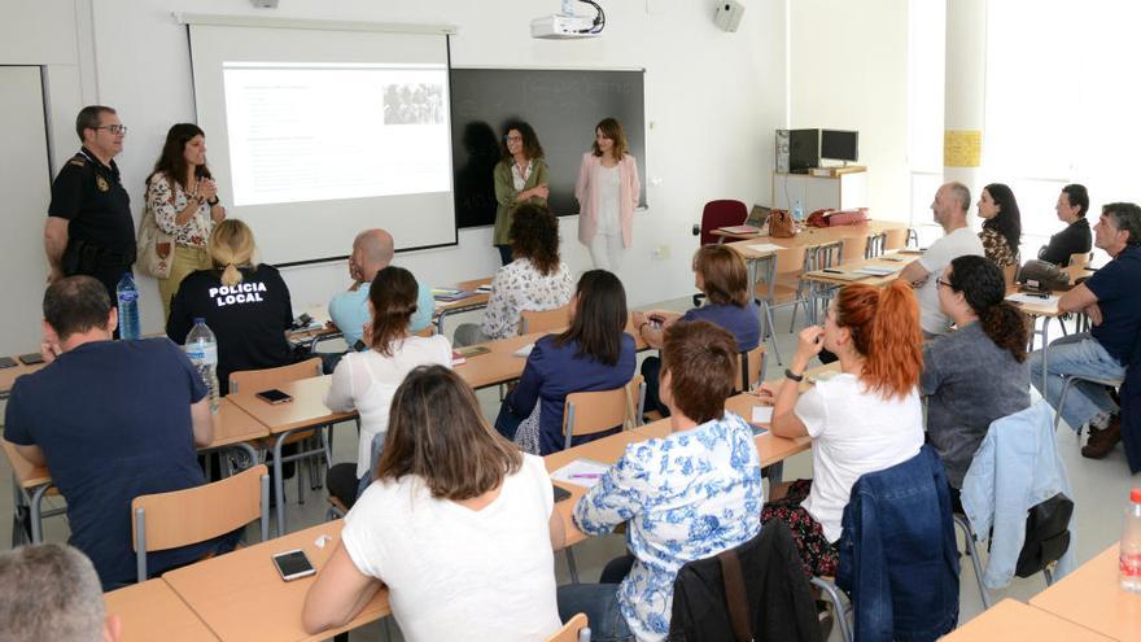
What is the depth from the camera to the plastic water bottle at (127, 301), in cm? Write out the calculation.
Opposite edges: (126, 272), (129, 339)
True span across the view ~ 37.5 cm
Span in pixels = sqrt((129 - 126)**2 + (339 - 272)**2) = 67 px
Focal length ~ 1060 px
Distance = focal length * true span / span in pixels = 1060 * 37.5 / 67 = 593.3 cm
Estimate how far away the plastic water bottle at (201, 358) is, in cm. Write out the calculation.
Opposite edges: (197, 318), (216, 410)
True span across the view ~ 37.6 cm
Span in pixels = sqrt((216 - 197)**2 + (410 - 318)**2) = 94 px
Distance = focal length * true span / span in pixels = 1060 * 37.6 / 94 = 424.0 cm
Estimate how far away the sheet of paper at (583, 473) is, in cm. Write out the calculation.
Opposite edges: (553, 471), (600, 480)
True span across the view ~ 15.5 cm
Span in pixels = sqrt((600 - 553)**2 + (480 - 471)**2) = 48 px
Distance = focal length * true span / span in pixels = 1060 * 15.5 / 48 = 342.3 cm
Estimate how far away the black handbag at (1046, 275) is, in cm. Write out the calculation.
Opposite edges: (1018, 271), (1070, 280)
True span across the view ~ 32.7 cm
Span in pixels = sqrt((1070 - 1018)**2 + (280 - 271)**2) = 53 px
Distance = focal length * true span / span in pixels = 1060 * 32.7 / 53 = 654.0 cm
